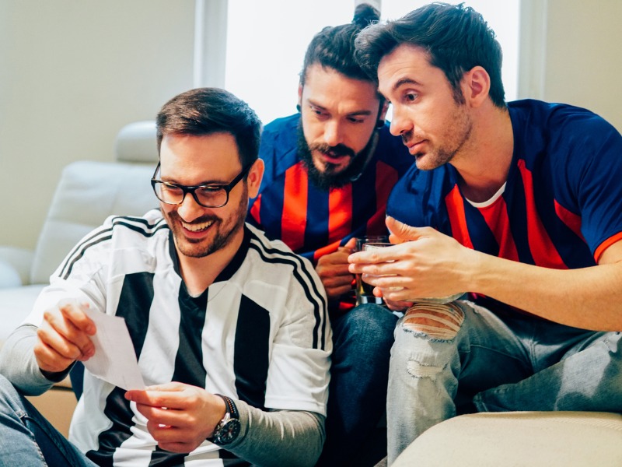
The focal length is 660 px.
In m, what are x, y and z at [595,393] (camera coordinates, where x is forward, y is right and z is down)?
(1.33, 0.57, 0.32)

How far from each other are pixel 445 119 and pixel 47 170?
7.39 feet

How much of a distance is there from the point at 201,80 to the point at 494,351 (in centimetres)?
211

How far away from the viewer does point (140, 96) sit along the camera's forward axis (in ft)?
10.0

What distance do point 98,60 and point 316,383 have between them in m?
2.26

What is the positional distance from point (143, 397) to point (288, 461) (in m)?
0.31

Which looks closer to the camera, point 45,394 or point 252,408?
point 252,408

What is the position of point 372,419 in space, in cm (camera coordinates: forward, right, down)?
(148, 14, 41)

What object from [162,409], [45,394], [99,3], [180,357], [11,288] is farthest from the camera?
[99,3]

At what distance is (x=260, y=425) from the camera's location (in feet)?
4.06

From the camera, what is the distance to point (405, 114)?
5.22 ft

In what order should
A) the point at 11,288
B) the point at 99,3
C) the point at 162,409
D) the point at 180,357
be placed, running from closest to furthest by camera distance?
the point at 162,409, the point at 180,357, the point at 11,288, the point at 99,3

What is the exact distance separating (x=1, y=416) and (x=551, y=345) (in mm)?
1147

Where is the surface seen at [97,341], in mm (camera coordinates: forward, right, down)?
(1181, -379, 191)

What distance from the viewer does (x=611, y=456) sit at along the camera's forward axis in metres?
1.13

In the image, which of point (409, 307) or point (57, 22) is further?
point (57, 22)

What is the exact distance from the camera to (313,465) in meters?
1.34

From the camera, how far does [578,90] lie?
2633 millimetres

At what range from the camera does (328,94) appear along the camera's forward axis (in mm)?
1767

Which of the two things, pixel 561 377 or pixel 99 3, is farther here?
pixel 99 3

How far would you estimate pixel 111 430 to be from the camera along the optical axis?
1381 mm

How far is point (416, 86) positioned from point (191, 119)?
0.54 metres

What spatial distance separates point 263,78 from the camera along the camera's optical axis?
312 centimetres
